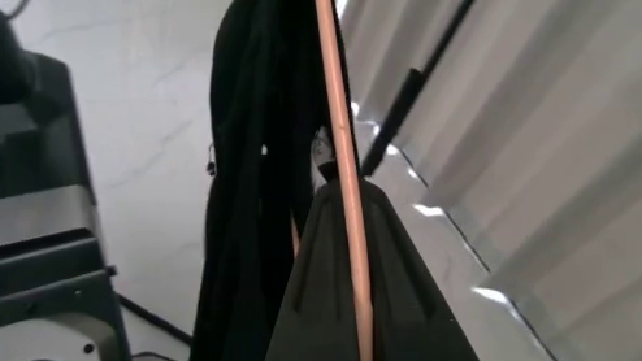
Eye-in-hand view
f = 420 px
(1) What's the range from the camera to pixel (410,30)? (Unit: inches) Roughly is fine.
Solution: Its depth is about 68 in.
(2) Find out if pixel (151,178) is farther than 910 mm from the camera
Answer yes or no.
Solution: yes
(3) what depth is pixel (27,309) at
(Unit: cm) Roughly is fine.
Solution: It's about 32 cm away.
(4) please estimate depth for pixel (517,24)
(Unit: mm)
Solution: Estimated at 1326 mm.
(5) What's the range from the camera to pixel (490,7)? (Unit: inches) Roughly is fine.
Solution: Estimated at 56 in.
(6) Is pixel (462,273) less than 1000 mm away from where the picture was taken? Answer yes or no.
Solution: no
